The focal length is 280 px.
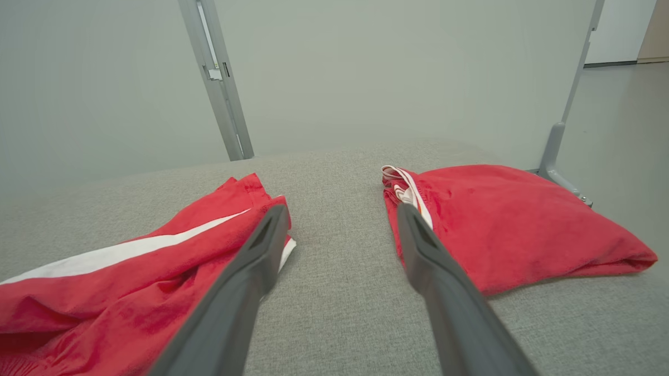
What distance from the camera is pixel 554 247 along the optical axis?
0.221 m

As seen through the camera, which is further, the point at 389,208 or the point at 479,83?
the point at 479,83

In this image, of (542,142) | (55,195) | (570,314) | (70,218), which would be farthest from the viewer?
(542,142)

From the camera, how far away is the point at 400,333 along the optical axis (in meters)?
0.194

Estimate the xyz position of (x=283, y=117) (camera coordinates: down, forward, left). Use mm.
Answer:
(-196, 772, 142)

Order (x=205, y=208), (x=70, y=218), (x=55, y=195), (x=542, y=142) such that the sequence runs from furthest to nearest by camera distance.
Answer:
(x=542, y=142) > (x=55, y=195) > (x=70, y=218) > (x=205, y=208)

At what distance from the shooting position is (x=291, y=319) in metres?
0.209

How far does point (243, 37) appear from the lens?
0.665 meters

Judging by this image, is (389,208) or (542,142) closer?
(389,208)

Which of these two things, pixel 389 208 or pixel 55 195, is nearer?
pixel 389 208

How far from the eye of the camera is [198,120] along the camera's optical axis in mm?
743

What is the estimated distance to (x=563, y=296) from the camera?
0.206 meters

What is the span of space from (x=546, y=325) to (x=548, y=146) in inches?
35.23

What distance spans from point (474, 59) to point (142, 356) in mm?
874

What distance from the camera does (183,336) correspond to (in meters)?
0.060

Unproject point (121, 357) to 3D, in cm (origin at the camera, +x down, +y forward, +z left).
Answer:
(10.5, 16.3, 13.2)

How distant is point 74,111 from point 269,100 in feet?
1.687

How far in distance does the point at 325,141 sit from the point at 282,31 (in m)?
0.302

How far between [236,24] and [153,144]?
1.316 ft

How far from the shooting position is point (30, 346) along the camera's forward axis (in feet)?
0.604

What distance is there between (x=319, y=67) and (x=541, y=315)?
683mm

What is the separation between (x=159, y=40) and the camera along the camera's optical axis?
64.1 cm

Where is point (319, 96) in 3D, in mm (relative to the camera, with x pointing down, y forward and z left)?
(-249, 749, 39)
